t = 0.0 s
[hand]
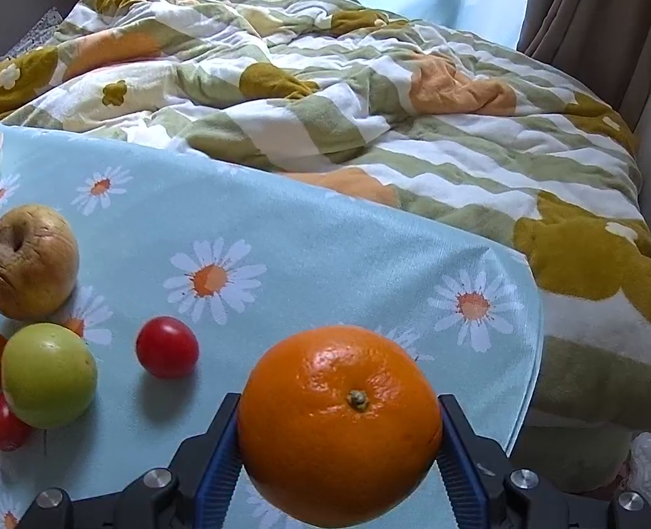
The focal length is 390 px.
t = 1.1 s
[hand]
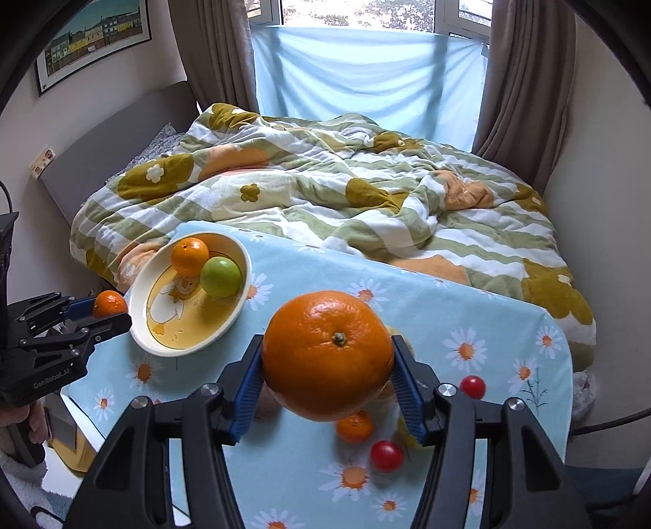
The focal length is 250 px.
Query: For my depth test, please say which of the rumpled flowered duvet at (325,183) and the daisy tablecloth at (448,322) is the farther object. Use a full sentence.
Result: Of the rumpled flowered duvet at (325,183) and the daisy tablecloth at (448,322), the one farther from the camera is the rumpled flowered duvet.
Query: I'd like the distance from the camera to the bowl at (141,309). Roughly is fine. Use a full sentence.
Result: The picture puts the bowl at (141,309) at a depth of 0.29 meters.
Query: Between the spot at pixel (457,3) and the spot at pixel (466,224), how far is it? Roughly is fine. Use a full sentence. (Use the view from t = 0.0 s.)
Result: A straight line from the spot at pixel (466,224) to the spot at pixel (457,3) would be 1.11 meters long.
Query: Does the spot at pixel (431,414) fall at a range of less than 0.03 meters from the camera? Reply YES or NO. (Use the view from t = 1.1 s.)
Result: NO
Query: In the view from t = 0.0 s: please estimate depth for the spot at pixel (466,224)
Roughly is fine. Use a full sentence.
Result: The z-distance from the camera to the spot at pixel (466,224) is 0.41 meters.
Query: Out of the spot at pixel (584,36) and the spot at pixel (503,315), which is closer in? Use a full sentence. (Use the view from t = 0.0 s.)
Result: Between the spot at pixel (503,315) and the spot at pixel (584,36), the nearer to the camera turns out to be the spot at pixel (503,315).
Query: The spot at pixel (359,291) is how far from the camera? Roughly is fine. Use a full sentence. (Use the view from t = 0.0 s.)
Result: The picture puts the spot at pixel (359,291) at a depth of 0.21 meters.
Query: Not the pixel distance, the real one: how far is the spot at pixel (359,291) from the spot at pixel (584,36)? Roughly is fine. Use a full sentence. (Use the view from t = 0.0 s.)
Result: The actual distance between the spot at pixel (359,291) and the spot at pixel (584,36) is close to 1.18 meters.
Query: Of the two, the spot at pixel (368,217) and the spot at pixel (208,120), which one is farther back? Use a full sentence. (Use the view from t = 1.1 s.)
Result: From the camera's viewpoint, the farther of the spot at pixel (368,217) and the spot at pixel (208,120) is the spot at pixel (208,120).
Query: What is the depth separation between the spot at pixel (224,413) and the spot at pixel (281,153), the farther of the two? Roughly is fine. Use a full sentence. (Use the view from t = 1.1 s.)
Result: Along the depth axis, the spot at pixel (281,153) lies beyond the spot at pixel (224,413) by 0.76 meters.
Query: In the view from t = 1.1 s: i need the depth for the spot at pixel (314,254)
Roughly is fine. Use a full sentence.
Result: The z-distance from the camera to the spot at pixel (314,254) is 0.36 meters.
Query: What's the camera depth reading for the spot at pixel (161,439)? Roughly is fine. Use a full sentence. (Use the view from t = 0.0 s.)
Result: The picture puts the spot at pixel (161,439) at a depth of 0.16 meters.
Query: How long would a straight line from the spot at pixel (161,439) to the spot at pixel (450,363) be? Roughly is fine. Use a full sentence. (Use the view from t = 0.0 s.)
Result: The distance from the spot at pixel (161,439) to the spot at pixel (450,363) is 0.15 meters.
